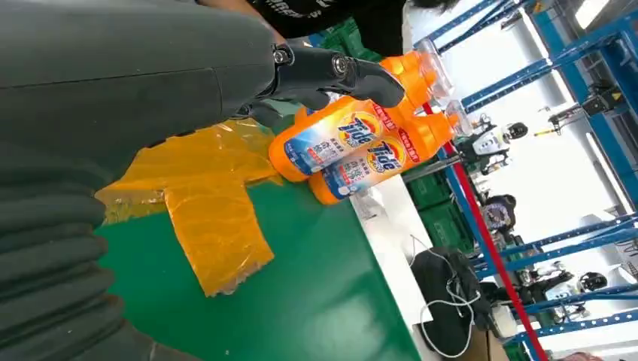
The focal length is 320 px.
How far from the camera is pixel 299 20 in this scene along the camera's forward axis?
101.8 centimetres

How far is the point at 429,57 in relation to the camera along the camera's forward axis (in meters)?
0.448

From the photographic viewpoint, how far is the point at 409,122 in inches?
20.65
